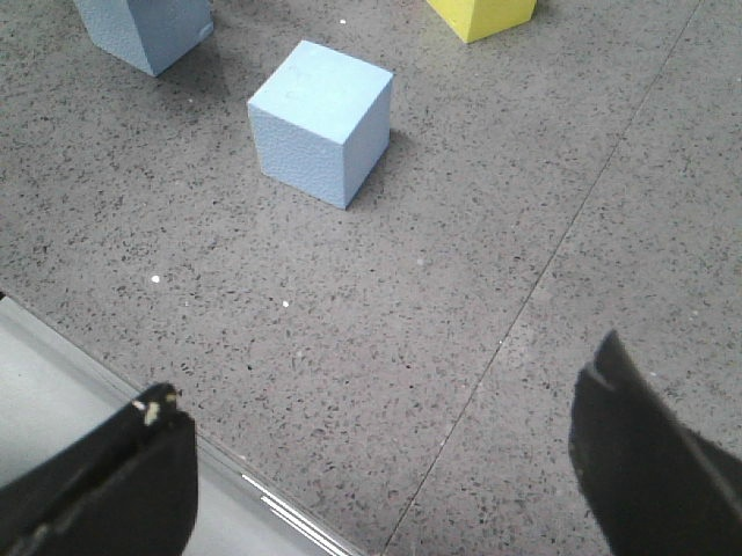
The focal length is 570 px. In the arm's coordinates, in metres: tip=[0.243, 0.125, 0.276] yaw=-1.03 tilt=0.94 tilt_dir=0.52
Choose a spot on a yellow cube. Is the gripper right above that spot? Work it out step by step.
Yellow cube: pixel (475, 20)
Where the gripper would land: (371, 541)
Gap right in the picture ≈ 0.078 m
Gap up in the picture ≈ 0.332 m
Picture right, in the arm's axes = (cos(yaw), sin(yaw)) = (cos(-1.03), sin(-1.03)) = (0.515, -0.857)
Picture up, in the arm's axes = (-sin(yaw), cos(yaw)) = (0.857, 0.515)
Move = gap right * picture right + gap up * picture up = 0.078 * (0.515, -0.857) + 0.332 * (0.857, 0.515) = (0.325, 0.104) m
Goal = tip + move = (0.243, 0.125) + (0.325, 0.104) = (0.568, 0.229) m
Length of the move = sqrt(0.325^2 + 0.104^2) = 0.341 m
Lined up (within 0.02 m)? 0.341 >= 0.02, so no
